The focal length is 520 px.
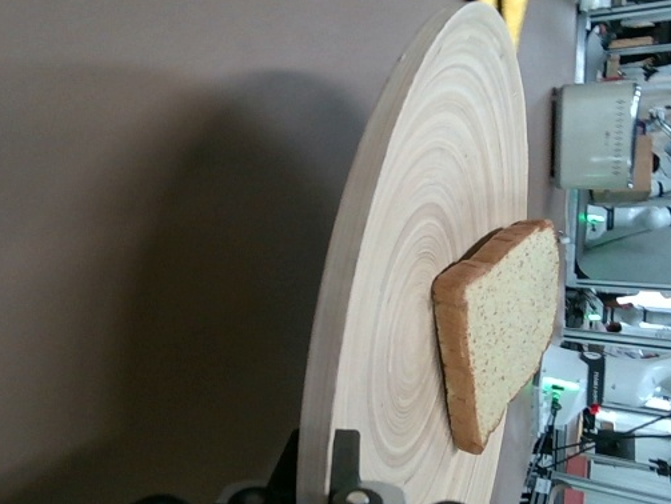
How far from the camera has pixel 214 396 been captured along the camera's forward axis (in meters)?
0.212

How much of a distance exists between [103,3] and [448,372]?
23.4cm

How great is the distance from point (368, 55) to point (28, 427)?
268 mm

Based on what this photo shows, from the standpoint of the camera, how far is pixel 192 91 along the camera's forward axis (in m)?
0.192

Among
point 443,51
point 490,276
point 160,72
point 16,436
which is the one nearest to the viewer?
point 16,436

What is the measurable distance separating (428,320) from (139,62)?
0.181 meters

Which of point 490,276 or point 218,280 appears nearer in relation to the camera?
point 218,280

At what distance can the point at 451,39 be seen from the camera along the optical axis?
20.0 cm

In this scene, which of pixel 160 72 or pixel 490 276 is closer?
pixel 160 72

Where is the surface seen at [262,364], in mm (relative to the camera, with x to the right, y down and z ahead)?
(-34, 52, 240)

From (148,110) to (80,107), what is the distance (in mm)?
26

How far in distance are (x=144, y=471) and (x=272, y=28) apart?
18.8cm

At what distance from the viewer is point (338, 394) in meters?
0.127

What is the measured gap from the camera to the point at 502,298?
299 mm

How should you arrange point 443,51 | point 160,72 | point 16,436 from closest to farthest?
1. point 16,436
2. point 160,72
3. point 443,51

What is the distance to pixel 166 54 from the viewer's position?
0.180 m

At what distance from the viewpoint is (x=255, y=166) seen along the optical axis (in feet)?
0.749

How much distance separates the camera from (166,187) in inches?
7.25

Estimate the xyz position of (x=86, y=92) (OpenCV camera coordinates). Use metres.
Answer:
(-0.073, -0.047, 0.155)

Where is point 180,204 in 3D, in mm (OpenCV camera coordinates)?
(-56, -17, 191)

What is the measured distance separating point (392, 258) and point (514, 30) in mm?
473

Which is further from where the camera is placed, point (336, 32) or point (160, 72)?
point (336, 32)

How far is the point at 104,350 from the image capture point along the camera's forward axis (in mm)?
165
